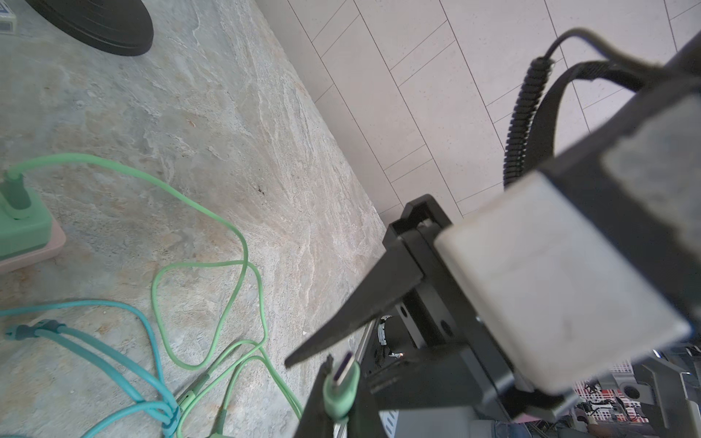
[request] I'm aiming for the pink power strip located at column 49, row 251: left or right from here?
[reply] left
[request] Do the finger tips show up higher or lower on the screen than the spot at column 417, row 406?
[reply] higher
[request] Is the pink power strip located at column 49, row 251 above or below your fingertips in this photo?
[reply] above
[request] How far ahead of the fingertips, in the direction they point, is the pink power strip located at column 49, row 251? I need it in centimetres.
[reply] 9.1 cm
